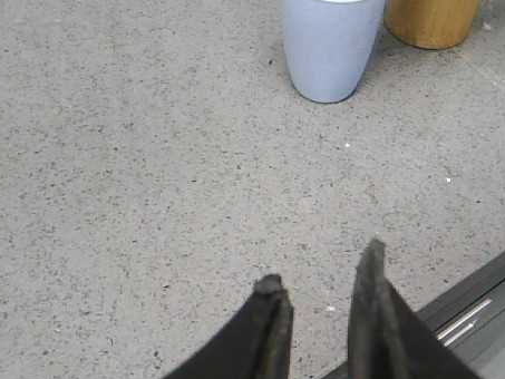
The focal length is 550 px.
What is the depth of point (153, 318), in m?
0.328
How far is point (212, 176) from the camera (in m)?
0.394
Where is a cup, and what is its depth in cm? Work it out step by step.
Location: (330, 30)
Edges: (282, 25), (380, 25)
Size in pixels = 380 - 282 = 98 px
True size ≈ 7.0 cm
Distance = focal length × true size / size in pixels = 550 × 7.0 / 98 = 39.3 cm
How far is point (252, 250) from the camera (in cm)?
36.1
